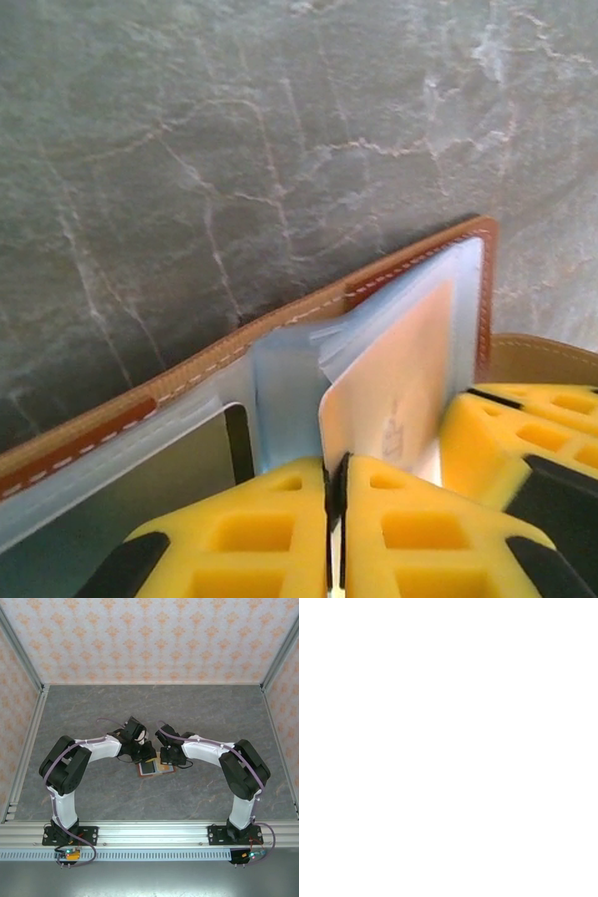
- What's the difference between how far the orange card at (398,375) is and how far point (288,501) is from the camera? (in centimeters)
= 3.4
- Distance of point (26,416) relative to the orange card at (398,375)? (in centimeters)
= 7.0
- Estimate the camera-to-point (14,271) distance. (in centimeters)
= 6.9
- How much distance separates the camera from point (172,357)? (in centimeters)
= 8.8
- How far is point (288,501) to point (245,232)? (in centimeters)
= 4.5
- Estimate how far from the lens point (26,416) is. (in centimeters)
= 7.6
